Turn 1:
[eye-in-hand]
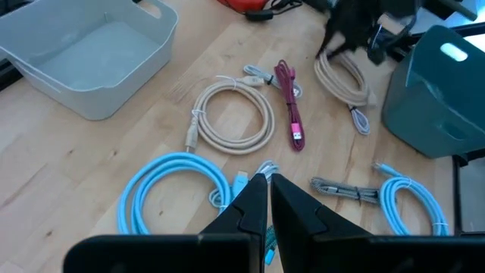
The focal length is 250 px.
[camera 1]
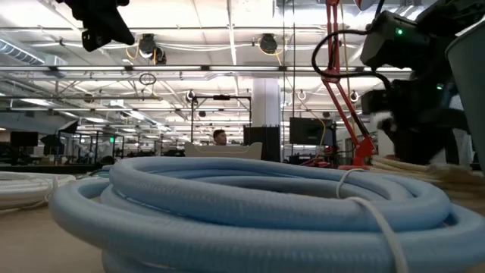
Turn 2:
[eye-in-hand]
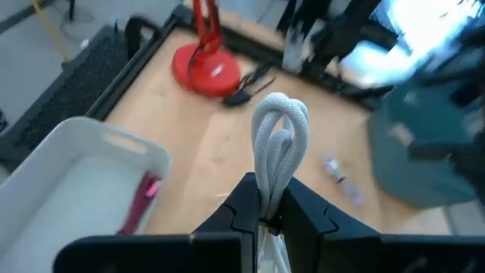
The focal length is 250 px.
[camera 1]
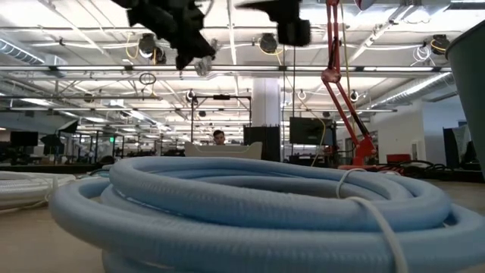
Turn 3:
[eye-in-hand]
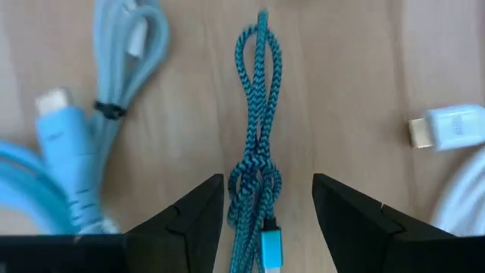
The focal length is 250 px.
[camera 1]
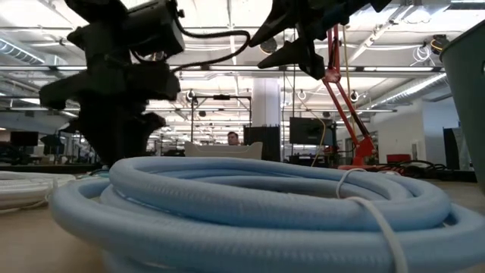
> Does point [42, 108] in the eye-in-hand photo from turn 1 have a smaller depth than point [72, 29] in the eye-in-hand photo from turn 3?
No
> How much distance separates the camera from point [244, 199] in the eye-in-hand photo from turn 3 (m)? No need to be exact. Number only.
0.11
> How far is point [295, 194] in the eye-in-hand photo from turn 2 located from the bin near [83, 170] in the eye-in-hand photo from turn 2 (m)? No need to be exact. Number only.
0.35
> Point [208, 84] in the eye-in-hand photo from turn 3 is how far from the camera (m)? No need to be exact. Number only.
0.12
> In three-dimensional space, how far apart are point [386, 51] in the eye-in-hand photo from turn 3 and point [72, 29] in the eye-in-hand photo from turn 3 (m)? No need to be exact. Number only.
0.16
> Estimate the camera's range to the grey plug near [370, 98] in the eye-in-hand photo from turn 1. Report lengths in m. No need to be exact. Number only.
0.53
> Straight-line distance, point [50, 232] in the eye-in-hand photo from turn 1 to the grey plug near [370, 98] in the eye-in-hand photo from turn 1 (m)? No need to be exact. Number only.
0.59
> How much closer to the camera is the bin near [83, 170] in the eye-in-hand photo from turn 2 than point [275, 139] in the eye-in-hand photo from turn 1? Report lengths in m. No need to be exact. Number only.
0.08
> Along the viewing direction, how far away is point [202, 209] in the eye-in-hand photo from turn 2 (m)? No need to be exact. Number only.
0.37
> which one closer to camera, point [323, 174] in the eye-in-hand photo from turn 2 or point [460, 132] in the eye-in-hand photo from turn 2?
point [323, 174] in the eye-in-hand photo from turn 2
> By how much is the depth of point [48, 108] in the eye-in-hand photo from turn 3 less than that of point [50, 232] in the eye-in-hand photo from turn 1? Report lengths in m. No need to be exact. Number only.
0.17
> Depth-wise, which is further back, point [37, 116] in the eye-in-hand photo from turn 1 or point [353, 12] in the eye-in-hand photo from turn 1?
point [353, 12] in the eye-in-hand photo from turn 1
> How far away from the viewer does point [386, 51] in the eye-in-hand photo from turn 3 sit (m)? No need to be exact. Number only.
0.13
